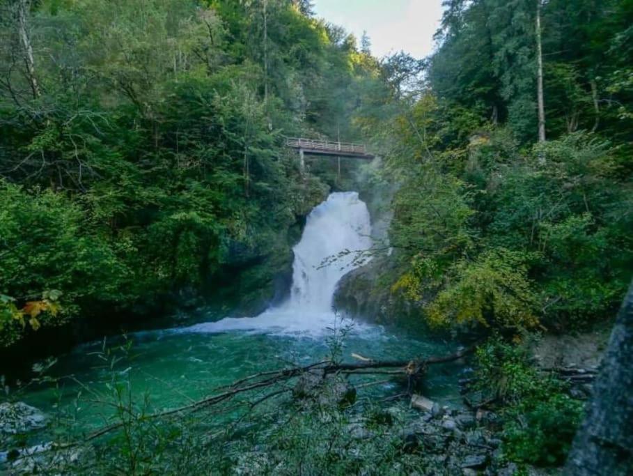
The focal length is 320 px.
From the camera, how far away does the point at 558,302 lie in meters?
6.62

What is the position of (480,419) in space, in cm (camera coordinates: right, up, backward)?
(241, -267, -463)

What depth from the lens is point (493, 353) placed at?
523 cm

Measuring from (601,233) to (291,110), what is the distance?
62.3ft

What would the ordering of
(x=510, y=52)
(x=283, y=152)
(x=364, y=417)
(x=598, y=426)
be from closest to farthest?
(x=598, y=426)
(x=364, y=417)
(x=510, y=52)
(x=283, y=152)

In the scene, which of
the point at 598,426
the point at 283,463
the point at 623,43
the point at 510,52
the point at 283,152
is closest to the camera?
the point at 598,426

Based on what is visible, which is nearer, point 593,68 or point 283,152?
point 593,68

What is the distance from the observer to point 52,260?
6836 millimetres

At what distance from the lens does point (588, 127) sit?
10.6 m

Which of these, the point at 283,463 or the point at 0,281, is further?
the point at 0,281

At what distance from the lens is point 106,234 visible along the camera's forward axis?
370 inches

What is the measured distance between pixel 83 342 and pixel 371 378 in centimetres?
844

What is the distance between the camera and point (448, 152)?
8.39m

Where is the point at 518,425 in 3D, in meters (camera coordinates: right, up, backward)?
(2.18, -2.02, -3.40)

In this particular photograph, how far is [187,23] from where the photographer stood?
1523cm

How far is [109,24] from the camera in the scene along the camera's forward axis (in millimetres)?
13422

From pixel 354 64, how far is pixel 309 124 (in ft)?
45.5

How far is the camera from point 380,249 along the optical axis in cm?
788

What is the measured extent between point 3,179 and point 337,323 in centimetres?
1028

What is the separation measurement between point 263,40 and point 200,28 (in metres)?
4.28

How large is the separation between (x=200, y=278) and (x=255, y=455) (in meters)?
10.0

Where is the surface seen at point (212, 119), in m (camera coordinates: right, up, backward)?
(-4.18, 4.73, -12.59)

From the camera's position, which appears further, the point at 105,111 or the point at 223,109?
the point at 223,109
